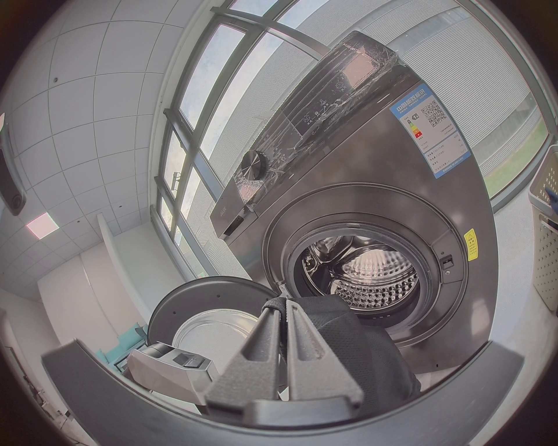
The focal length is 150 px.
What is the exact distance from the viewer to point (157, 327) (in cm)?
27.3

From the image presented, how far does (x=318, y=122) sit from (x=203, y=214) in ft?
7.062

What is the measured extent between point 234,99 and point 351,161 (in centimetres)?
145.8

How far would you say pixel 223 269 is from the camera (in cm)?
230.4

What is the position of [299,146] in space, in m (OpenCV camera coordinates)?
(0.031, -0.117, 0.215)

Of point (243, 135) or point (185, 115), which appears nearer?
point (243, 135)

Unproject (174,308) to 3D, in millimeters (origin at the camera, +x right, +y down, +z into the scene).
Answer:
(-266, 218, 304)

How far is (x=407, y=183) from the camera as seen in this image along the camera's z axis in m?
0.160

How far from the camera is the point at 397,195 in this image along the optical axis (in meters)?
0.178

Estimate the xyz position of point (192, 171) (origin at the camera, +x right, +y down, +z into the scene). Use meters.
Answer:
(-1.151, -0.688, 1.772)

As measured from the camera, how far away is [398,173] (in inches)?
6.41

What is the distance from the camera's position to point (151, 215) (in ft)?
10.323

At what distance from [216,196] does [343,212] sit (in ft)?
5.024

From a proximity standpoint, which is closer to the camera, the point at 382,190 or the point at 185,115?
the point at 382,190

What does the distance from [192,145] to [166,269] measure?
304.8cm

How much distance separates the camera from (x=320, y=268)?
643 millimetres

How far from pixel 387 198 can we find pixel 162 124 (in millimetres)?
2881

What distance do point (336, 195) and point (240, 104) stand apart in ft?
4.553

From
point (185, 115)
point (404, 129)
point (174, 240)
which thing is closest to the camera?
point (404, 129)

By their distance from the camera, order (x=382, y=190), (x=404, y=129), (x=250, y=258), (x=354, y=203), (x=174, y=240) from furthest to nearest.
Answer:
(x=174, y=240)
(x=250, y=258)
(x=354, y=203)
(x=382, y=190)
(x=404, y=129)

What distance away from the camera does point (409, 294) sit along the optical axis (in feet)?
0.889

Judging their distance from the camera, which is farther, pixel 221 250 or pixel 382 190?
pixel 221 250

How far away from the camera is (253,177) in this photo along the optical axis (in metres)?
0.278
